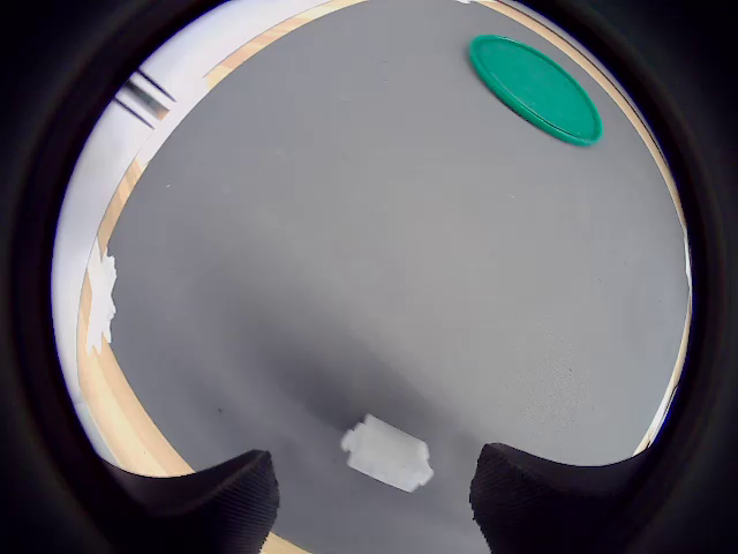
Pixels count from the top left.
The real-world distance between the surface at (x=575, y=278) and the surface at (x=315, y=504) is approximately 14.1 cm.
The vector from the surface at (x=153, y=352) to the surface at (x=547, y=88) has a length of 23.6 cm.
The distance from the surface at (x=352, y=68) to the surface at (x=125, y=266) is 15.1 cm.
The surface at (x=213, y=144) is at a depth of 11.4 cm.
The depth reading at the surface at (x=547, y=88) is 10.2 cm.
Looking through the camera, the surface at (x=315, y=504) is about 10.3 cm away.
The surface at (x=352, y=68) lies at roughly 11.2 cm from the camera.
